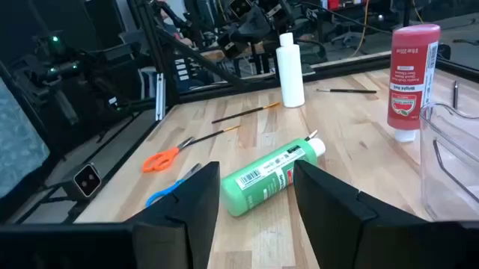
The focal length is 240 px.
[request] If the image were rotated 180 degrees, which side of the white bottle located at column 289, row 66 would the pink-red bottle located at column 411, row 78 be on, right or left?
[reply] Left.
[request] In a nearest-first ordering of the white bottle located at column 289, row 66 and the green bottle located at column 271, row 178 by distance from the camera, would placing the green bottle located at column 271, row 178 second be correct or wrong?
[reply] Wrong.
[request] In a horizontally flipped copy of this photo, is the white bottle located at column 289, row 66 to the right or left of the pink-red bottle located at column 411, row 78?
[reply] Right.
